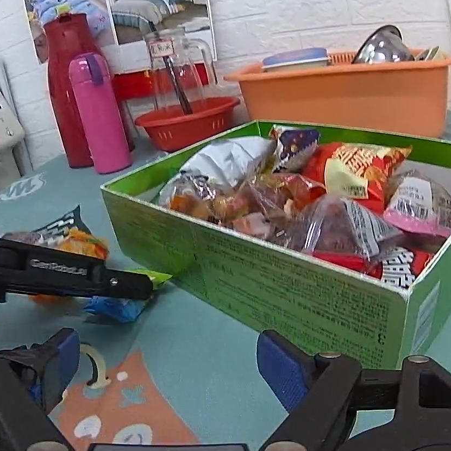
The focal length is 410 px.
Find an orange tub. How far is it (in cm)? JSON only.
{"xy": [404, 96], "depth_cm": 40.9}
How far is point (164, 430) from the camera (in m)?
0.194
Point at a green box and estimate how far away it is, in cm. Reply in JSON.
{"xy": [323, 305], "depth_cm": 18.3}
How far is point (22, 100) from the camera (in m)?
0.878
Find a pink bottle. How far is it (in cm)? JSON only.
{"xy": [87, 70], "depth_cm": 57.7}
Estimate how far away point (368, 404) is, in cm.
8.0
